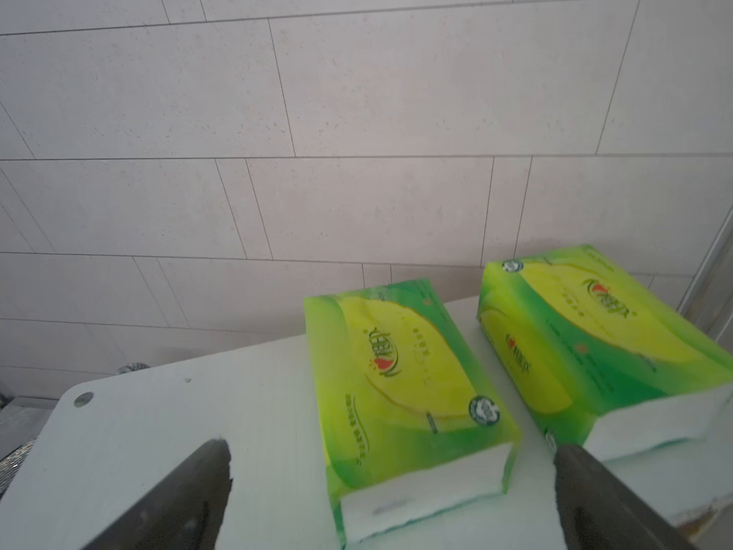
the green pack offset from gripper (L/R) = Right by 0.9 cm
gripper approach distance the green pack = 7.4 cm
